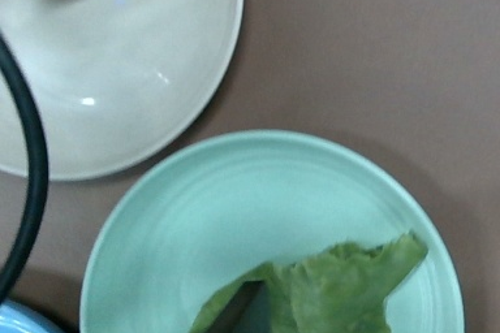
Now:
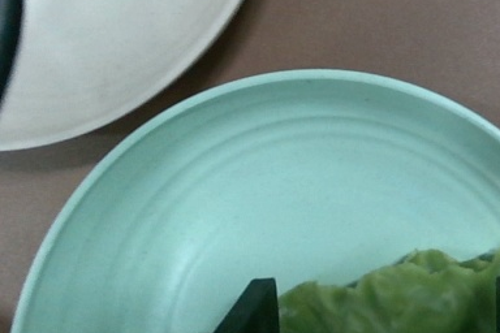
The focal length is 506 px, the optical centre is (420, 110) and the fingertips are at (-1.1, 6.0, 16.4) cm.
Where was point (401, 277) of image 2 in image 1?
[321, 262]
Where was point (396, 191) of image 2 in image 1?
[325, 203]
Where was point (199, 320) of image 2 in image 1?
[198, 285]
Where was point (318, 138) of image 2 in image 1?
[273, 168]
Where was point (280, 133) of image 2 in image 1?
[248, 165]
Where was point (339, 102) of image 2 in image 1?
[285, 148]
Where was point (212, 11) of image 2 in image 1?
[201, 79]
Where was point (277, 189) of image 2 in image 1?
[247, 201]
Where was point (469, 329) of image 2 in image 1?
[368, 292]
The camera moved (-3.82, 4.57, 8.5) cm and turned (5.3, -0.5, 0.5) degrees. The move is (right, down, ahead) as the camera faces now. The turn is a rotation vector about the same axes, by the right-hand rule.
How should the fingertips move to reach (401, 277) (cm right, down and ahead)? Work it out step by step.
Match in image 1: (321, 262)
Lens distortion: small
Without the rotation = (321, 262) rotated by (-5.3, 0.5, -0.5) degrees = (324, 315)
Parallax in x = 324 - 401 = -77 px
Pixels from centre = 324 - 420 = -96 px
Depth = (focal length * move right - pixels from centre * move ahead) / parallax = (506 * (-3.82) - (-96) * 8.5) / (-77) = (-1932.92 - (-816)) / (-77) = -1116.92 / (-77) = 14.5 cm
Right of the camera = (x - centre x) * depth / focal length = (401 - 420) * 14.5 / 506 = -0.5 cm
Down from the camera = (y - centre y) * depth / focal length = (277 - 110) * 14.5 / 506 = 4.8 cm
From the fingertips = (right, down, depth) - fingertips = (-0.5, 4.8, 14.5) - (-1.1, 6.0, 16.4) = (0.6, -1.2, -1.9) cm
Would closing now pinch that exact spot? maybe
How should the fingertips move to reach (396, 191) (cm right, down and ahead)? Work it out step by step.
Match in image 1: (325, 203)
Lens distortion: small
Without the rotation = (325, 203) rotated by (-5.3, 0.5, -0.5) degrees = (329, 253)
Parallax in x = 329 - 396 = -67 px
Pixels from centre = 329 - 420 = -91 px
Depth = (focal length * move right - pixels from centre * move ahead) / parallax = (506 * (-3.82) - (-91) * 8.5) / (-67) = (-1932.92 - (-773.5)) / (-67) = -1159.42 / (-67) = 17.3 cm
Right of the camera = (x - centre x) * depth / focal length = (396 - 420) * 17.3 / 506 = -0.8 cm
Down from the camera = (y - centre y) * depth / focal length = (191 - 110) * 17.3 / 506 = 2.8 cm
From the fingertips = (right, down, depth) - fingertips = (-0.8, 2.8, 17.3) - (-1.1, 6.0, 16.4) = (0.3, -3.2, 0.9) cm
Would closing now pinch that exact spot? no
